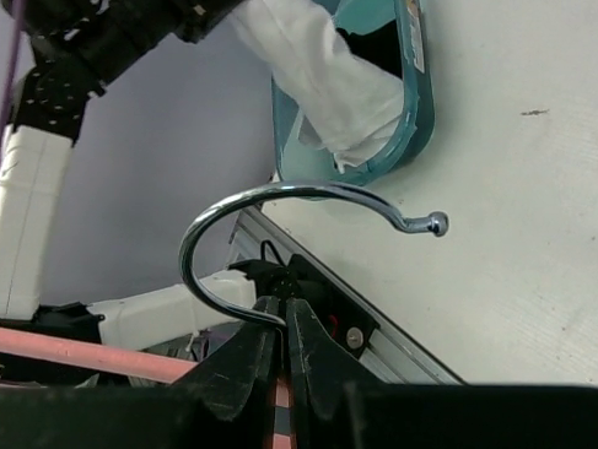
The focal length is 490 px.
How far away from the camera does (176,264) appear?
89.7 centimetres

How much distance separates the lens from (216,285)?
1.934ft

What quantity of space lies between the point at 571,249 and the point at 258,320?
1.441 ft

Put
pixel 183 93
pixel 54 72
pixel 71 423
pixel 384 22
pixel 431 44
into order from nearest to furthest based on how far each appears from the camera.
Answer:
pixel 71 423 < pixel 54 72 < pixel 431 44 < pixel 384 22 < pixel 183 93

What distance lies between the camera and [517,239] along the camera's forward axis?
0.506 meters

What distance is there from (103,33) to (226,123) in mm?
376

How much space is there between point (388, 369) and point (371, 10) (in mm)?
513

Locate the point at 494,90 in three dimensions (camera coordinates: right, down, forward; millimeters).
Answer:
(220, -151, 552)

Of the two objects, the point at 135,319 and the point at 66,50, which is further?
the point at 135,319

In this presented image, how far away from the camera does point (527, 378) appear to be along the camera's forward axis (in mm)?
477

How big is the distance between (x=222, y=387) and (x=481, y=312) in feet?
1.640

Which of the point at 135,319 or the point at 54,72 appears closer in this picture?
the point at 54,72

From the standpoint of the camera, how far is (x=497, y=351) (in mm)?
504

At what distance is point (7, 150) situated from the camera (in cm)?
43.0

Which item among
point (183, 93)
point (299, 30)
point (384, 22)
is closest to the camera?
point (299, 30)

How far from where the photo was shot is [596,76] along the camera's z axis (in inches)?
18.51

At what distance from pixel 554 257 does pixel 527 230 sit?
3.9 centimetres

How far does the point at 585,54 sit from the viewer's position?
0.481m

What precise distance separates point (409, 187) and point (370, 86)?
0.138 metres

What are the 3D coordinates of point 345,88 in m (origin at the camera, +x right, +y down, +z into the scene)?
(0.056, -0.163, 0.585)

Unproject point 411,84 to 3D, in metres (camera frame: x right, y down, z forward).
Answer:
(0.127, -0.159, 0.553)

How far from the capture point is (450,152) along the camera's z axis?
1.923ft

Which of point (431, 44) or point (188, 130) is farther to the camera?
point (188, 130)
